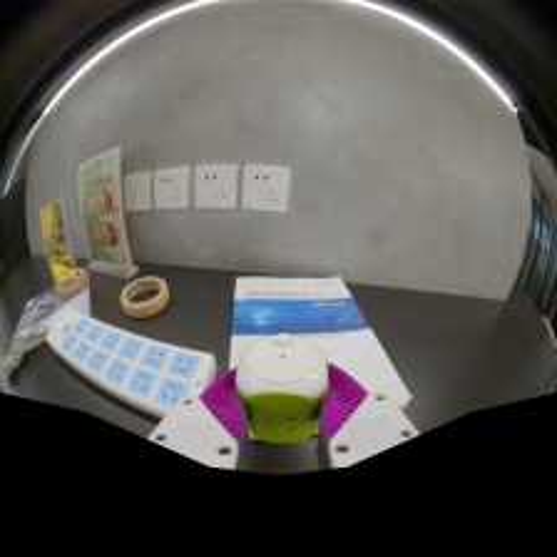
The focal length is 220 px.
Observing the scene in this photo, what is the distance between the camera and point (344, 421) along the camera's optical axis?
7.7 cm

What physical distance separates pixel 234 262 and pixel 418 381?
1.386 ft

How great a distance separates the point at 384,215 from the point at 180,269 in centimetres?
46.5

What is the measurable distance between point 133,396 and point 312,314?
284 millimetres

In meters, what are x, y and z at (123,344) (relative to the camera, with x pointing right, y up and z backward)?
(-0.211, -0.090, -0.227)

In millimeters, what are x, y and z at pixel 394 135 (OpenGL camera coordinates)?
(226, 279, -310)

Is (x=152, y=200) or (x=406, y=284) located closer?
(x=152, y=200)

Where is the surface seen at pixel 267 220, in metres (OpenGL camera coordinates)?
(-0.023, 0.114, -0.419)

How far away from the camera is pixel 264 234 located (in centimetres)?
43.5

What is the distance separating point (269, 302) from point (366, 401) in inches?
10.94

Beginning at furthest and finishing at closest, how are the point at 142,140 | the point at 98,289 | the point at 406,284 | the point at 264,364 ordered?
the point at 406,284 → the point at 98,289 → the point at 142,140 → the point at 264,364

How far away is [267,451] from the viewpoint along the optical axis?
17.0 centimetres

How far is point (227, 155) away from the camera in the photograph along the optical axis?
358mm

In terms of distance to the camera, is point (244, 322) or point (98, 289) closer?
point (244, 322)

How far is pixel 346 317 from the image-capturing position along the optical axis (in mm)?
340

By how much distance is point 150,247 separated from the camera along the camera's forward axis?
46.2cm

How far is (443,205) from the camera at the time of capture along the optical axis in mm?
363

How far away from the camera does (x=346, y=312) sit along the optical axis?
35.1 centimetres

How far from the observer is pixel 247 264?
1.544 feet

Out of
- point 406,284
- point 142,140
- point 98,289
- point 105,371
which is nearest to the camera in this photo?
point 105,371

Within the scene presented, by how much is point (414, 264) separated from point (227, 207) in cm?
43.5

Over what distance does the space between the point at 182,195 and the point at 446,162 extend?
1.909ft

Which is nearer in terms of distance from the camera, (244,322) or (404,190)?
(244,322)
